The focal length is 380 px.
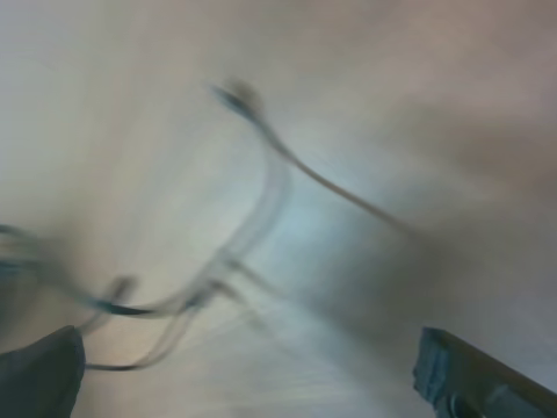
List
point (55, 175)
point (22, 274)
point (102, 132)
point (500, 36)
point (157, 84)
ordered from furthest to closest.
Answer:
point (22, 274) → point (55, 175) → point (102, 132) → point (157, 84) → point (500, 36)

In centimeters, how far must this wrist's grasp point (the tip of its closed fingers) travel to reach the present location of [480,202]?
11.6

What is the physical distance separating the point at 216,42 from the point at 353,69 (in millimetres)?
146

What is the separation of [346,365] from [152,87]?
1.113ft

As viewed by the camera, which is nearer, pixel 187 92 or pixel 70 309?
pixel 187 92

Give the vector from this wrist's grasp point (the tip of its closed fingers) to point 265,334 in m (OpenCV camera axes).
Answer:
(-0.004, 0.059, 0.185)

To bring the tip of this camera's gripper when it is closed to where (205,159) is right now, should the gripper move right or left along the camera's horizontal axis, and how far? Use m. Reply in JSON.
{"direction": "left", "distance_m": 0.058}

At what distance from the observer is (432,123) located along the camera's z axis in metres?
0.172

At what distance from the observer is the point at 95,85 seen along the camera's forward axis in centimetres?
53.9

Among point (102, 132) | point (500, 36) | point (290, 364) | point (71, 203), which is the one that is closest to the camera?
point (500, 36)

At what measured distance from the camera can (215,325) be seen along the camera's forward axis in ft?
1.100

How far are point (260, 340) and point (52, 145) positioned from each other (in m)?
0.543

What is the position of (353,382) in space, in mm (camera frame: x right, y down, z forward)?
(43, 100, 218)

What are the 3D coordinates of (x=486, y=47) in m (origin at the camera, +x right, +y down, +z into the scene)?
(0.082, -0.064, 0.153)

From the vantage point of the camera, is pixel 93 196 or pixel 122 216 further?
pixel 93 196

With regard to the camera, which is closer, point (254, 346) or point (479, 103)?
point (479, 103)

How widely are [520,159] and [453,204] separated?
0.031 metres

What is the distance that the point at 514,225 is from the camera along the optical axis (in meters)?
0.151

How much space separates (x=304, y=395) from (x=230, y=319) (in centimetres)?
9.2

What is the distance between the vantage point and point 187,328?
1.247ft

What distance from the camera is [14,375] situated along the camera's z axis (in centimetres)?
6.4

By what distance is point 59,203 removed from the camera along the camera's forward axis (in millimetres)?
777

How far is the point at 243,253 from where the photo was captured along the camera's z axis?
293 mm

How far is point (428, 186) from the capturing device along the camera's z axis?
0.577 ft

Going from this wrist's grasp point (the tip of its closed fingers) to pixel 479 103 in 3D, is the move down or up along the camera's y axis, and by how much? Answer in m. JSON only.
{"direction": "up", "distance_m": 0.077}

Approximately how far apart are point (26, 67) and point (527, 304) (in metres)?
0.578

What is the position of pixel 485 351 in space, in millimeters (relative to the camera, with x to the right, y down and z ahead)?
(87, 60, 162)
